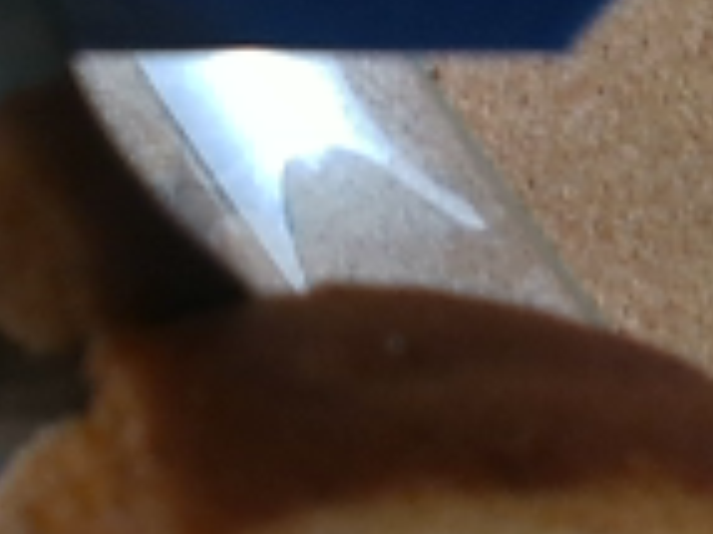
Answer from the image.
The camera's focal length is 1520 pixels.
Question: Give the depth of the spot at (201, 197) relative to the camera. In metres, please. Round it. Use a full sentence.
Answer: The spot at (201, 197) appears at a camera distance of 0.23 metres.

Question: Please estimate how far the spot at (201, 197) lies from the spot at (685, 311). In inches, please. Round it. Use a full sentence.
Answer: Measured in 3D, the distance from the spot at (201, 197) to the spot at (685, 311) is 3 inches.

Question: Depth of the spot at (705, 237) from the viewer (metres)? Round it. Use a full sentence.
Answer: The distance between the lens and the spot at (705, 237) is 0.26 metres.

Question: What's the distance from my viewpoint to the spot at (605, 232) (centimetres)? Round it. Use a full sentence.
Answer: From the viewpoint of this photo, the spot at (605, 232) is 25 centimetres away.

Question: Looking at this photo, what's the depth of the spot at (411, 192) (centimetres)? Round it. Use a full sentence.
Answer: The spot at (411, 192) lies at roughly 24 centimetres from the camera.

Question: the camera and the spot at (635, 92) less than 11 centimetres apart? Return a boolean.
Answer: false

